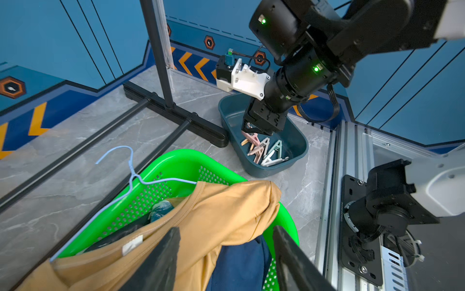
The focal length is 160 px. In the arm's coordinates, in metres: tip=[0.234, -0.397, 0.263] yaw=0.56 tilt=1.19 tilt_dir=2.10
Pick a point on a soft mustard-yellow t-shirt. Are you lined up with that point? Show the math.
Soft mustard-yellow t-shirt: pixel (227, 206)
Where the gripper would land if it went straight down: (219, 268)
Gap right in the picture ≈ 0.008 m
Gap up in the picture ≈ 0.065 m
Picture right, in the arm's axes = (cos(yaw), sin(yaw)) = (cos(0.56), sin(0.56)) = (0.847, 0.531)
Picture up, in the arm's axes = (-sin(yaw), cos(yaw)) = (-0.531, 0.847)
Move = gap right × picture right + gap up × picture up = 0.008 × (0.847, 0.531) + 0.065 × (-0.531, 0.847) = (-0.028, 0.059) m
New position = tip + move = (0.234, -0.397) + (-0.028, 0.059) = (0.206, -0.338) m
Length of the move = √((-0.028)² + 0.059²) = 0.065 m
Lined up (within 0.02 m)? 0.065 ≥ 0.02, so no
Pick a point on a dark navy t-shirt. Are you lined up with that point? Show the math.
Dark navy t-shirt: pixel (239, 262)
Where the gripper would land if it went straight down: (219, 268)
Gap right in the picture ≈ 0.026 m
Gap up in the picture ≈ 0.006 m
Picture right, in the arm's axes = (cos(yaw), sin(yaw)) = (cos(0.56), sin(0.56)) = (0.847, 0.531)
Picture up, in the arm's axes = (-sin(yaw), cos(yaw)) = (-0.531, 0.847)
Move = gap right × picture right + gap up × picture up = 0.026 × (0.847, 0.531) + 0.006 × (-0.531, 0.847) = (0.019, 0.019) m
New position = tip + move = (0.234, -0.397) + (0.019, 0.019) = (0.253, -0.378) m
Length of the move = √(0.019² + 0.019²) = 0.027 m
Lined up (within 0.02 m)? 0.027 ≥ 0.02, so no
